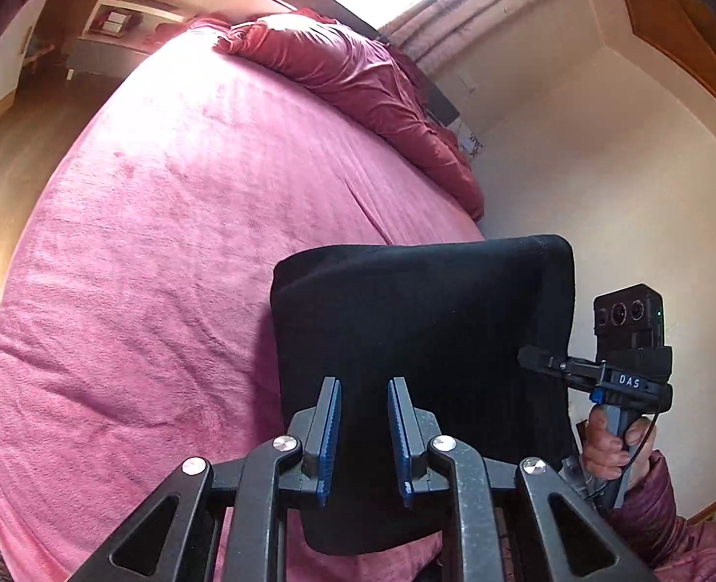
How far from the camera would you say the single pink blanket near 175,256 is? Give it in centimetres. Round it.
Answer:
25
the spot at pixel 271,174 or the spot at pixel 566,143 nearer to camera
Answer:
spot at pixel 271,174
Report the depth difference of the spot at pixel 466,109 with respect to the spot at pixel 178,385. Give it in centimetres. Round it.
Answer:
184
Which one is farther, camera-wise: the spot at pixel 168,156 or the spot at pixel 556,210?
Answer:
spot at pixel 556,210
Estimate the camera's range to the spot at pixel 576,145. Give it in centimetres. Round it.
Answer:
168
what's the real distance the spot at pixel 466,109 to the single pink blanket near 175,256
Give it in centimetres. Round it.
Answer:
255
